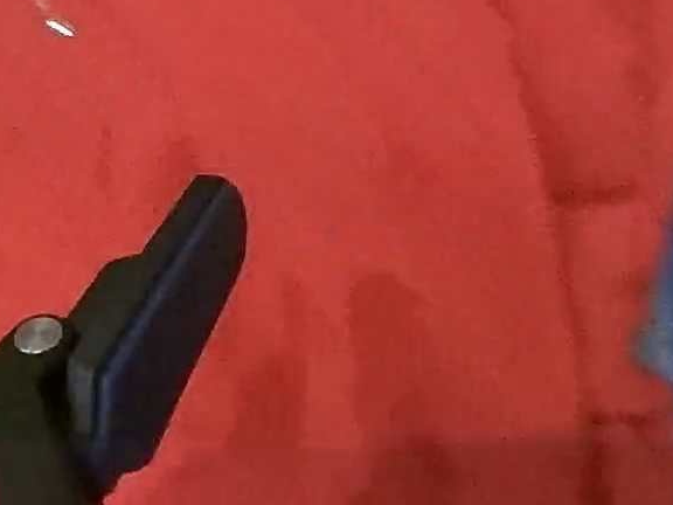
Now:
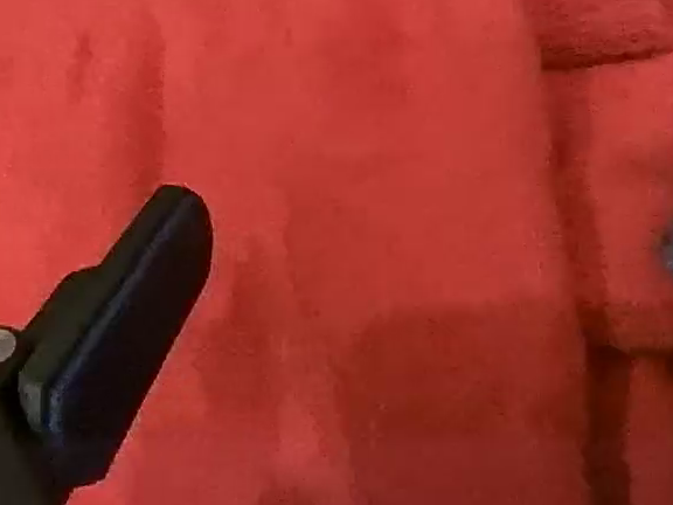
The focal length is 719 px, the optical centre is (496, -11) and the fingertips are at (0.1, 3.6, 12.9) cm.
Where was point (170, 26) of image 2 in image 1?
[178, 117]
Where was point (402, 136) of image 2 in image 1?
[422, 246]
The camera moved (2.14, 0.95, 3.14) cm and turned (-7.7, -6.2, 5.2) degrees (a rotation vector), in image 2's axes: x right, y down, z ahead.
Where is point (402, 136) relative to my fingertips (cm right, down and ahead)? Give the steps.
In image 1: (422, 246)
Lens distortion: small
Corrected for the turn = (422, 246) rotated by (7.7, 6.2, -5.2) degrees = (520, 143)
Shift in x = 520 - 402 = 118 px
Pixels from centre = 520 - 496 = 24 px
Depth = (focal length * move right - pixels from centre * move ahead) / shift = (719 * 2.14 - 24 * 3.14) / 118 = (1538.66 - 75.36) / 118 = 1463.3 / 118 = 12.4 cm
Right of the camera = (x - centre x) * depth / focal length = (402 - 496) * 12.4 / 719 = -1.6 cm
Down from the camera = (y - centre y) * depth / focal length = (136 - (-11)) * 12.4 / 719 = 2.5 cm
From the fingertips = (right, down, depth) - fingertips = (-1.6, 2.5, 12.4) - (0.1, 3.6, 12.9) = (-1.7, -1.1, -0.5) cm
Between the fingers? maybe
